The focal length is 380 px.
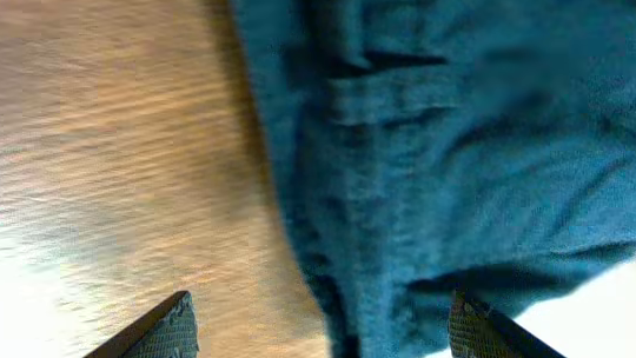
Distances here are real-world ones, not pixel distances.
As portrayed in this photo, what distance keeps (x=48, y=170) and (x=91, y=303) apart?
0.04 metres

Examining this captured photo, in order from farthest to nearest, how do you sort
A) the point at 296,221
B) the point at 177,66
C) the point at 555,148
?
the point at 555,148, the point at 296,221, the point at 177,66

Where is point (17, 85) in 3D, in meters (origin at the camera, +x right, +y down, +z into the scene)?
(-0.069, -0.021, 0.087)

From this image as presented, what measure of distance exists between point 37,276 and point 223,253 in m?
0.05

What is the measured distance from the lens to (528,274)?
0.17 m

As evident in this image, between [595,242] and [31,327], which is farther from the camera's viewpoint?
[595,242]

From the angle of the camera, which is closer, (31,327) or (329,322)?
(31,327)

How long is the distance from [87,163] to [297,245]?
64 millimetres

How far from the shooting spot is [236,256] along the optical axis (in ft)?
0.40

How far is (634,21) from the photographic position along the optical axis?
13.5 centimetres

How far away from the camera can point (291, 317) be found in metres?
0.14

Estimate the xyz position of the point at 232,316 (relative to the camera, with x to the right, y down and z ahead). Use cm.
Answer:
(-2.8, 4.6, 12.8)

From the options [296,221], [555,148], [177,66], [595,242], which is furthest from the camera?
[595,242]

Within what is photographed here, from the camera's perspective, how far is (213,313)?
4.94 inches

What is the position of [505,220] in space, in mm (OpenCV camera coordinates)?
(73, 16, 147)

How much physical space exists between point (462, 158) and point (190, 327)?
100mm

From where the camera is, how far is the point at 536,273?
16.9 centimetres

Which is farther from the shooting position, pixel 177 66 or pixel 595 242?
pixel 595 242

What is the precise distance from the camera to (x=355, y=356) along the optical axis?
0.486ft

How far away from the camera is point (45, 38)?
3.38 inches

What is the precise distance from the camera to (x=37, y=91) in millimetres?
89

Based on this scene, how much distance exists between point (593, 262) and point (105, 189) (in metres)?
0.21
